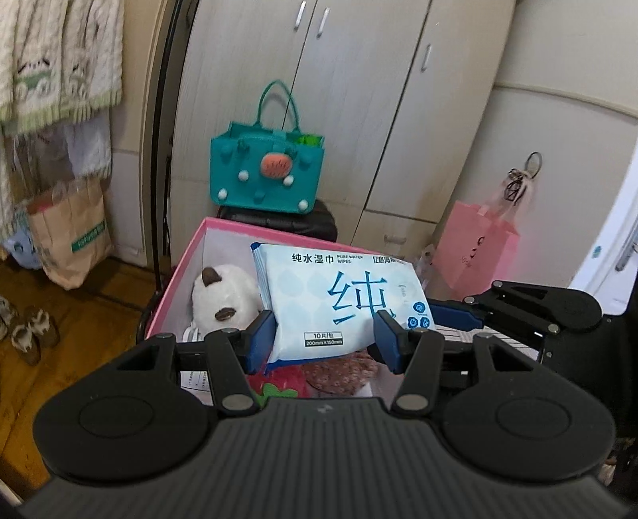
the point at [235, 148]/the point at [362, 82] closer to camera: the point at [235, 148]
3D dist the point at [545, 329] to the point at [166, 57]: 0.801 meters
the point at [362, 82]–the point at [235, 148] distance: 0.462 meters
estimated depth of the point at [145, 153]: 0.970 meters
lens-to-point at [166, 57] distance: 0.524 meters
